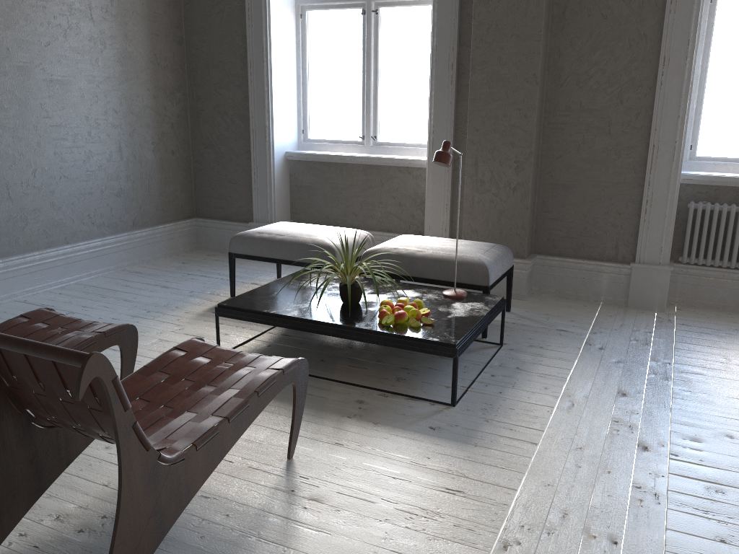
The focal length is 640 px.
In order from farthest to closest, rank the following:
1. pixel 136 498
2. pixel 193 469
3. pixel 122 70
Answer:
pixel 122 70, pixel 193 469, pixel 136 498

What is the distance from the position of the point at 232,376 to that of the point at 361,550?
2.47 ft

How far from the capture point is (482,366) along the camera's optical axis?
10.8 ft

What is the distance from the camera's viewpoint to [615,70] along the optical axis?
4.10 metres

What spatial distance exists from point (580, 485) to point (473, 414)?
2.04ft

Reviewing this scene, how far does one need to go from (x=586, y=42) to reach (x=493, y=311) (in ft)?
6.65

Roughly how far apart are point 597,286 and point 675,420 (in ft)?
5.82

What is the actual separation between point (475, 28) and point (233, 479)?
10.6 ft

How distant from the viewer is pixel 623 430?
2672mm

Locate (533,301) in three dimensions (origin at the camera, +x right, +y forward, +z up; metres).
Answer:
(0.95, 4.44, -0.17)

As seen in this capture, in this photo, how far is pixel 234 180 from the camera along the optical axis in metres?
5.49

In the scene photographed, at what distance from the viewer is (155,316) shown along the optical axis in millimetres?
3969

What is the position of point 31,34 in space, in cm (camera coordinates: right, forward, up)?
(-236, 413, 156)

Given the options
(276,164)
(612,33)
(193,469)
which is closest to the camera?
(193,469)

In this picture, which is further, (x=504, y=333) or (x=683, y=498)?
(x=504, y=333)

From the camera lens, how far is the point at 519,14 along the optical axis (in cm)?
407

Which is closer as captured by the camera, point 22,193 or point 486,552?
point 486,552

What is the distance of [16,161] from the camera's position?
4138mm

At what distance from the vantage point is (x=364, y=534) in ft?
6.53

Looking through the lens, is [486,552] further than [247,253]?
No

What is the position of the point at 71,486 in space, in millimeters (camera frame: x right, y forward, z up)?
(-1123, 2201, -722)

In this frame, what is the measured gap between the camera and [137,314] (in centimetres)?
399

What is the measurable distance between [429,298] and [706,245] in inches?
83.9
